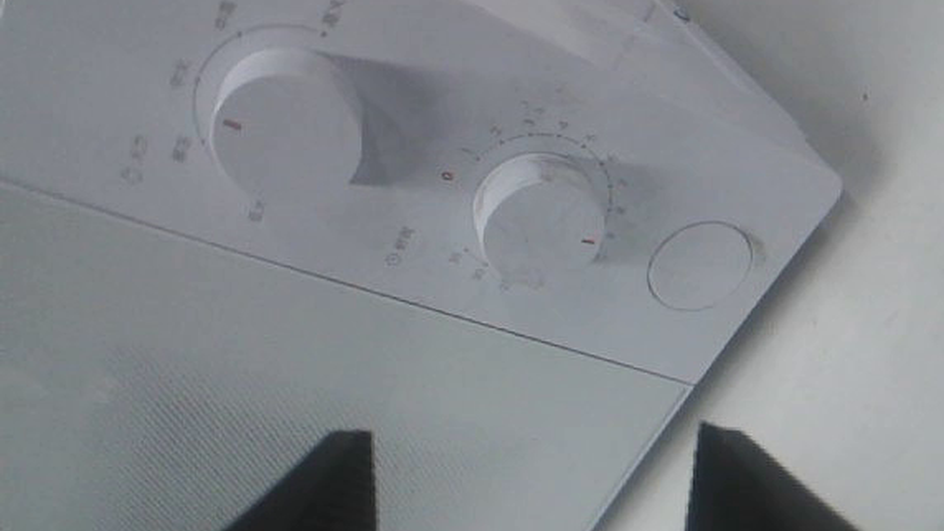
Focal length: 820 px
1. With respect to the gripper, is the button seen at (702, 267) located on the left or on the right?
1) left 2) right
2
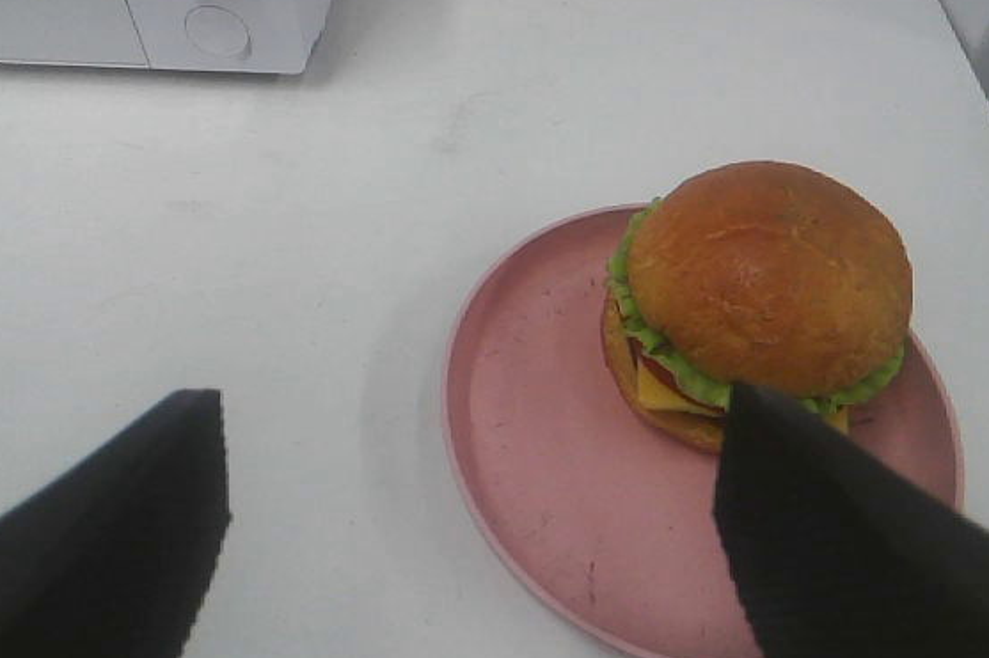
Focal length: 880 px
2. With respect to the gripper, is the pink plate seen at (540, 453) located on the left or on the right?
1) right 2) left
1
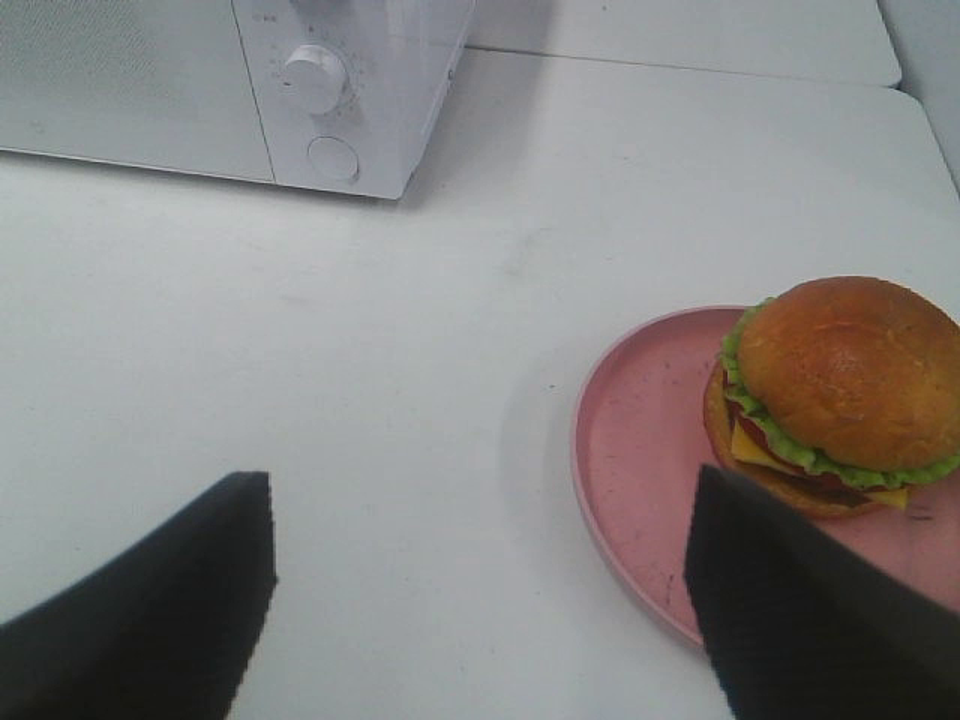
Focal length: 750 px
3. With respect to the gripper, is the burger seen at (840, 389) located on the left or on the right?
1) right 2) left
1
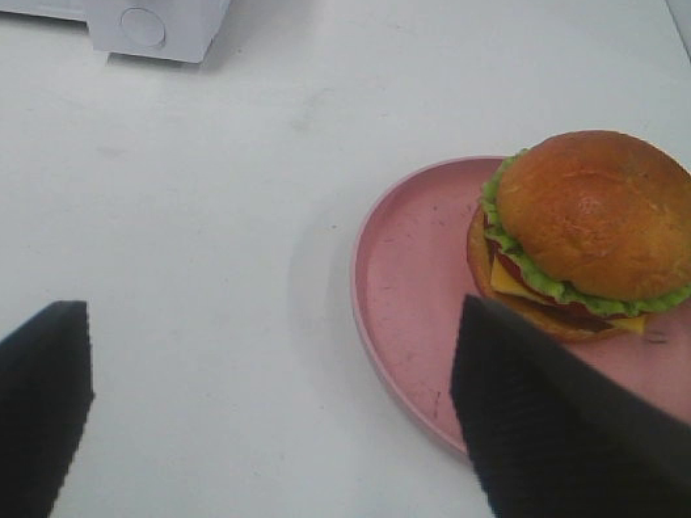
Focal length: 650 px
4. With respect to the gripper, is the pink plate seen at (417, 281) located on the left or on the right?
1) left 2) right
2
